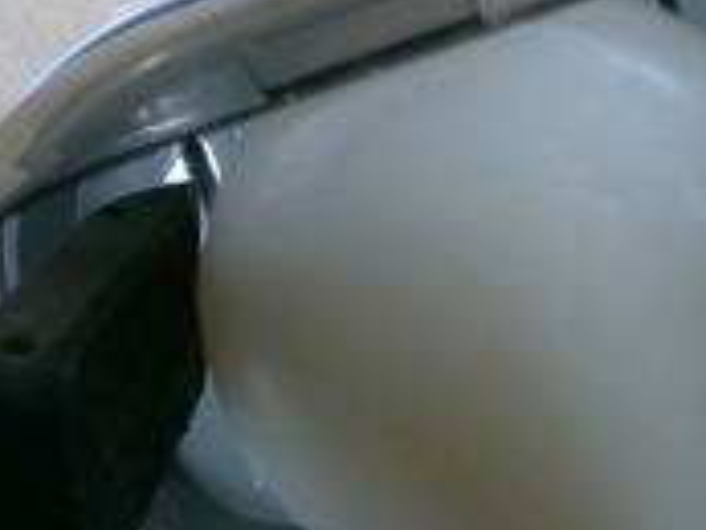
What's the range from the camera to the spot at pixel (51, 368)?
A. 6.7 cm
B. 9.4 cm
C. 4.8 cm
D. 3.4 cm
A.
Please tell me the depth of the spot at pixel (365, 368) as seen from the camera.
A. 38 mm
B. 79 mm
B.
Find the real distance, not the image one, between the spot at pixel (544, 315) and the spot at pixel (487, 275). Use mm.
6 mm
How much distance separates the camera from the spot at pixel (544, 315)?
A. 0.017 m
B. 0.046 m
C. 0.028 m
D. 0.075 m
D.
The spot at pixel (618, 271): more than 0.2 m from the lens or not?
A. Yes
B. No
B.
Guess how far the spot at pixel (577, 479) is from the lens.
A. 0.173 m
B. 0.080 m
B.
